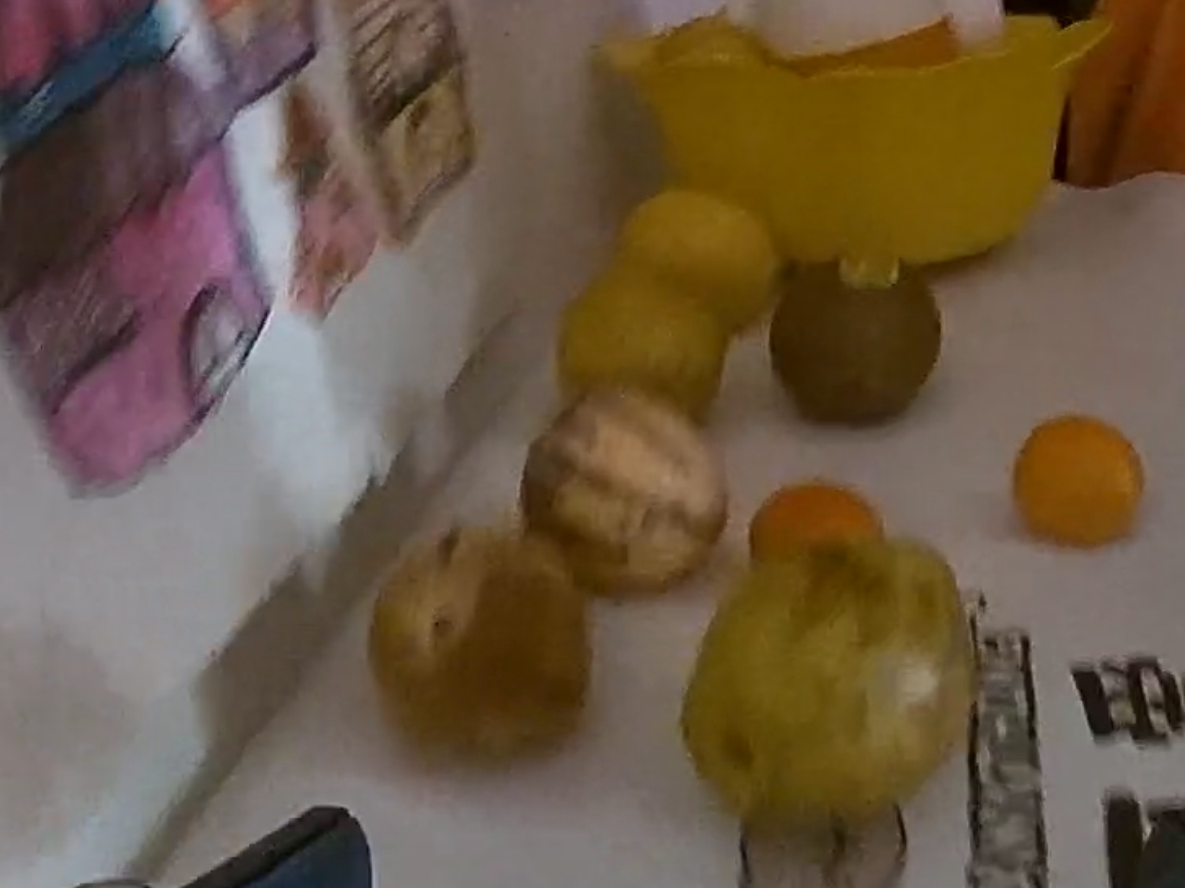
Q1. Reading the picture as a north-up map, is the striped melon-like fruit at (x=623, y=481) further south than the small yellow-green fruit at (x=478, y=644)?
A1. no

Q2. If x were measured leftward from the right edge, which of the yellow bowl at (x=921, y=165) and the image centre would have the higher x, the centre or the object?
A2. the centre

